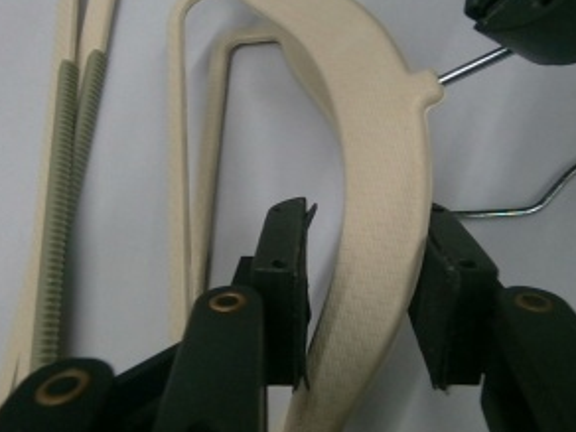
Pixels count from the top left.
What distance separates the surface at (403, 381) from the camera in centimeters? Round it.
11 centimeters
What distance separates the surface at (22, 144) from the camera in centimeters? Round it.
17 centimeters
What distance separates the surface at (279, 144) from the camera in centimeters? Round it.
14 centimeters
What distance separates the surface at (58, 324) from the camera in centimeters? Round it.
14 centimeters
